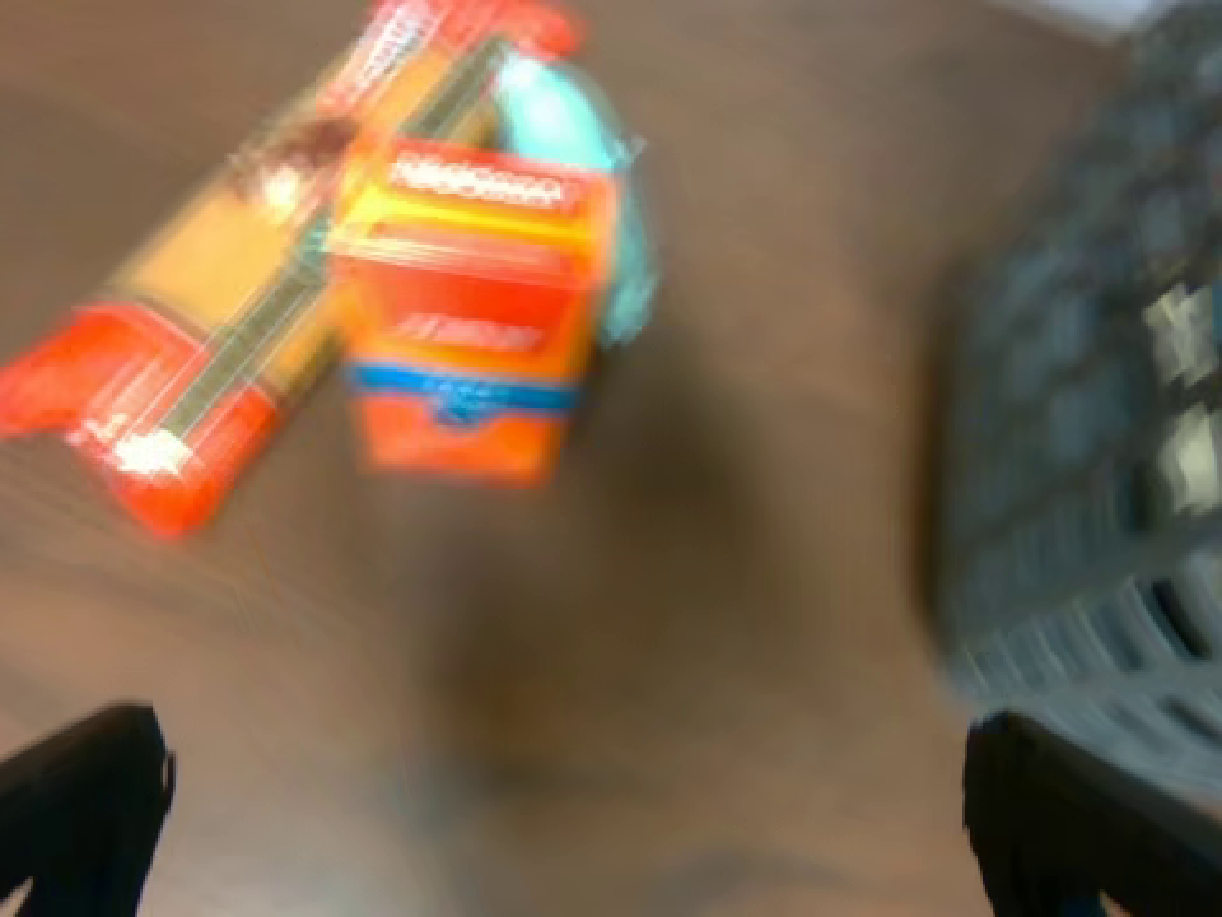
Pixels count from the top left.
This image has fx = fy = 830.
### Planning a pinch grasp: is the orange Redoxon box at column 472, row 227 narrower than the 1 inch finger gap? Reply YES or NO.
NO.

### From this vantage point, how far off is the orange Redoxon box at column 472, row 227 (inches)? No need to be exact. Digits only.
8

